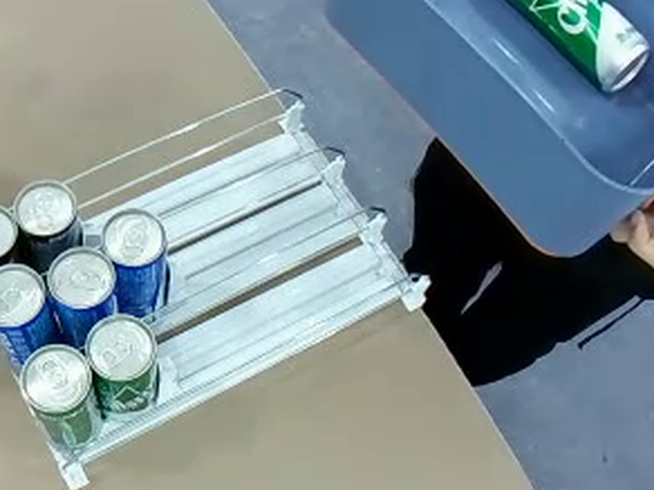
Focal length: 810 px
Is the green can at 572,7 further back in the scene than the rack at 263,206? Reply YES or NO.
NO
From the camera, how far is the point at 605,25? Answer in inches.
~22.7 inches
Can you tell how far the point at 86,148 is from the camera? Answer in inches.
~31.5 inches
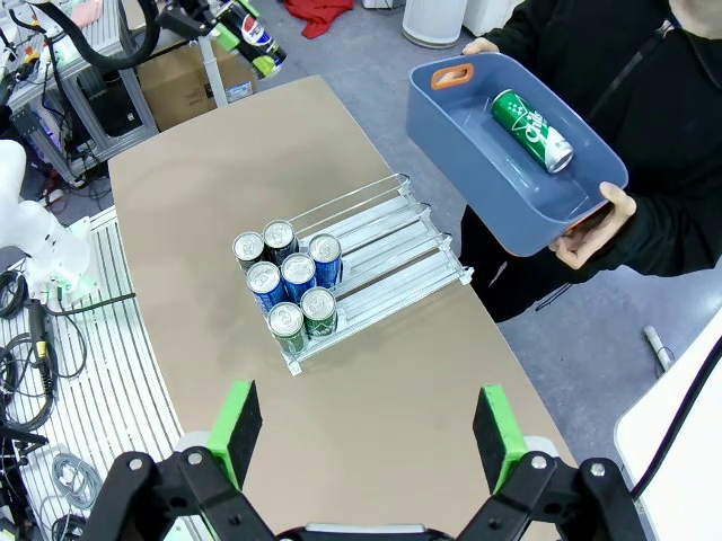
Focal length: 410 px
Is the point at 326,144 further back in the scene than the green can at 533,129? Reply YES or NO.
YES
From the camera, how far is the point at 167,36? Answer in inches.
~71.8 inches
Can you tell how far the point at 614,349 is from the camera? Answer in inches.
~66.5 inches
